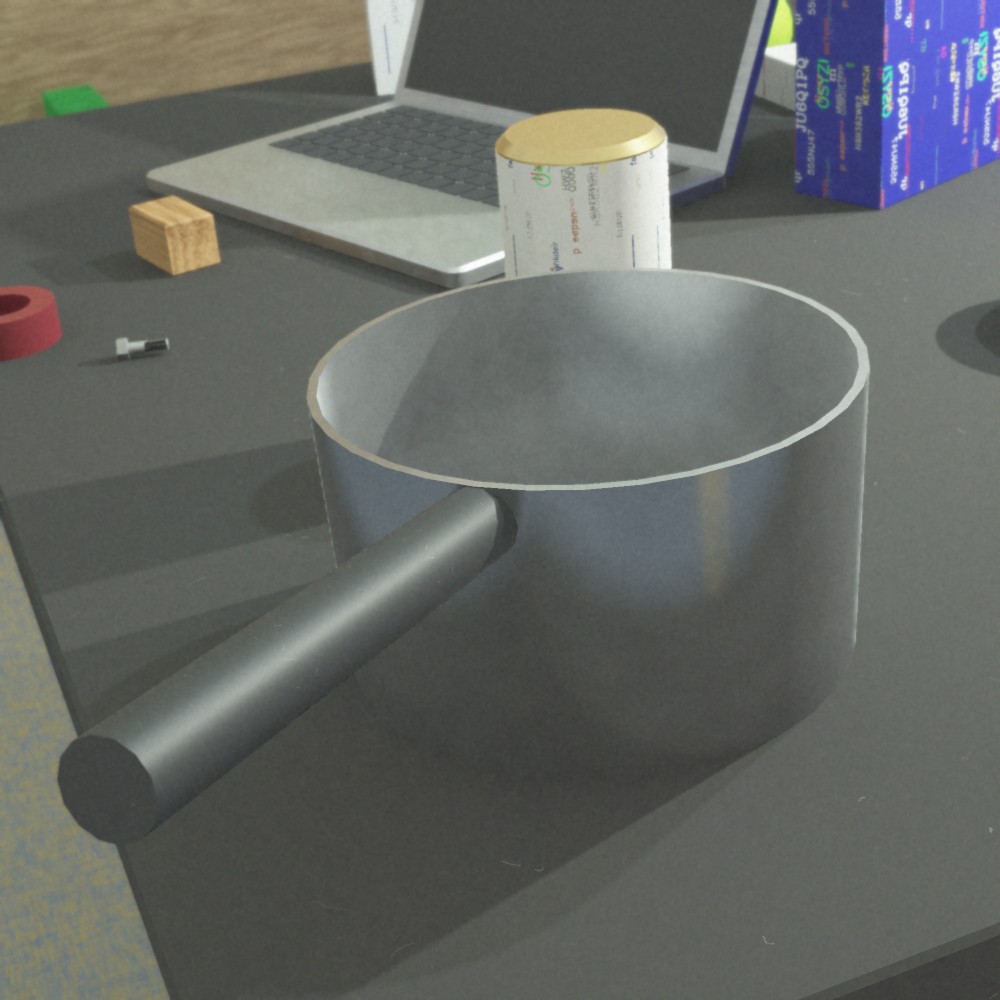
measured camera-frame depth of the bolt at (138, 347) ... 0.812 meters.
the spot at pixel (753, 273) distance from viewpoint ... 0.851 meters.
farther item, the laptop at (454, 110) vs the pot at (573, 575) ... The laptop.
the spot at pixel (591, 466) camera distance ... 0.627 meters.
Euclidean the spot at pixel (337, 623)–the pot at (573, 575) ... 0.105 meters.
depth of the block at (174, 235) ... 0.908 meters.
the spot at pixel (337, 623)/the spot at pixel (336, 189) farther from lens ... The spot at pixel (336, 189).
